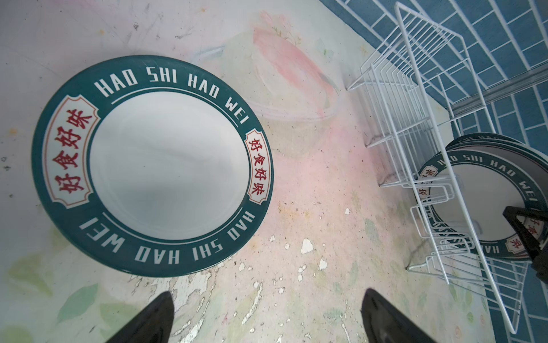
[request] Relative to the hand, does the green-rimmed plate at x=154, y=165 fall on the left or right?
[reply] Left.
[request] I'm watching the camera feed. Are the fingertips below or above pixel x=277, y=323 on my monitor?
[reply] Above.
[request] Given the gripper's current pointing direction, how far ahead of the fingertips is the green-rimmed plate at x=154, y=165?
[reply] 10.2 centimetres.
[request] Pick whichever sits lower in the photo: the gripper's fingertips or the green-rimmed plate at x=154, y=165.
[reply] The gripper's fingertips.
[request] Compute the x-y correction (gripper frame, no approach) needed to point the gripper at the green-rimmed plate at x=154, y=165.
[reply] 9.9 centimetres to the left, then 2.6 centimetres up.
